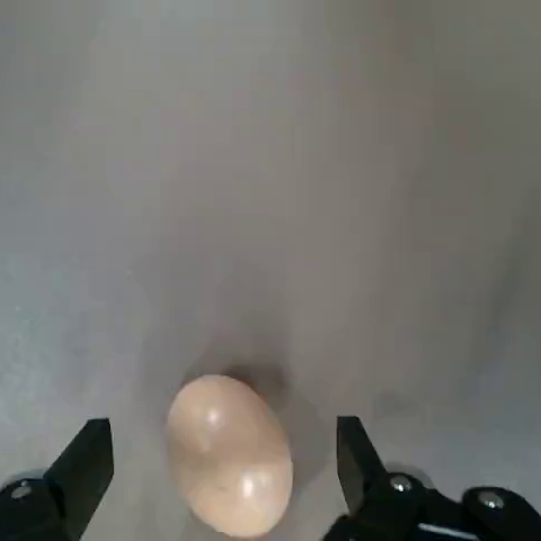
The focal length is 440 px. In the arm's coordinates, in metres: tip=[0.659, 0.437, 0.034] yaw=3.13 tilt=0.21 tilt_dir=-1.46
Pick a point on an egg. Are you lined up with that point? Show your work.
Egg: pixel (228, 454)
Going straight down, the gripper lands at: (227, 425)
Gap right in the picture ≈ 0.001 m
Gap up in the picture ≈ -0.006 m
Picture right, in the arm's axes = (cos(yaw), sin(yaw)) = (cos(3.13), sin(3.13)) = (-1.000, 0.012)
Picture up, in the arm's axes = (-sin(yaw), cos(yaw)) = (-0.012, -1.000)
Move = gap right × picture right + gap up × picture up = 0.001 × (-1.000, 0.012) + (-0.006) × (-0.012, -1.000) = (-0.001, 0.006) m
Target = tip + move = (0.659, 0.437) + (-0.001, 0.006) = (0.658, 0.443) m
Length of the move = √((-0.001)² + 0.006²) = 0.006 m
Lined up (within 0.02 m)? 0.006 < 0.02, so yes
